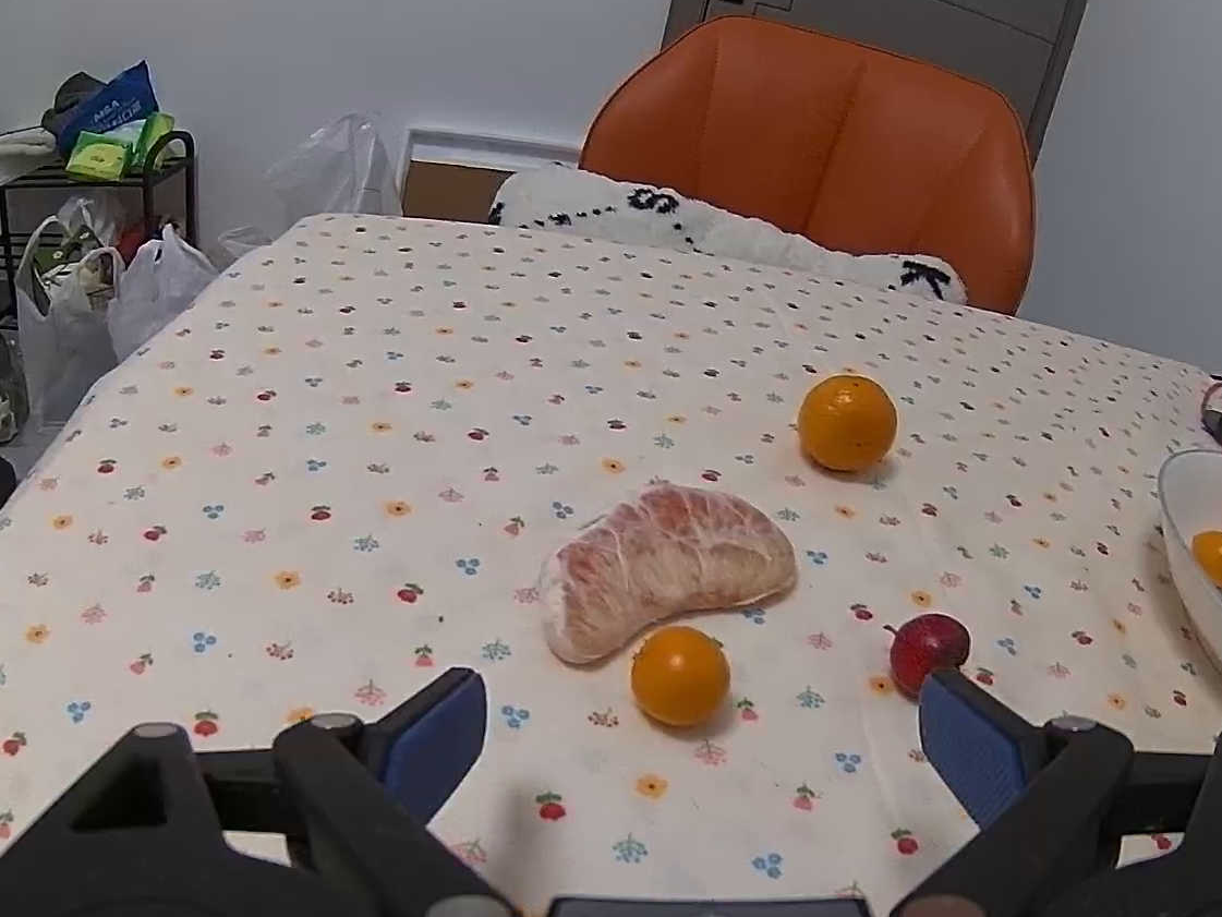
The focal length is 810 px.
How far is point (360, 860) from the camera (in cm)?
6.6
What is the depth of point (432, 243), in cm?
44.4
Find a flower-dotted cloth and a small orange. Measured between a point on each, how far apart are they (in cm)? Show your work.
Flower-dotted cloth: at (302, 457), depth ≈ 25.9 cm
Small orange: at (680, 675), depth ≈ 19.8 cm
Difference across the image ≈ 14.7 cm
Depth difference = 25.9 − 19.8 = 6.1 cm
Distance = √(difference across the image² + depth difference²) = √(14.7² + 6.1²) = 15.9 cm
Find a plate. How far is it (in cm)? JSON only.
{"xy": [1218, 620], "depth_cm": 24.6}
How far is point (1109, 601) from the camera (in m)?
0.30
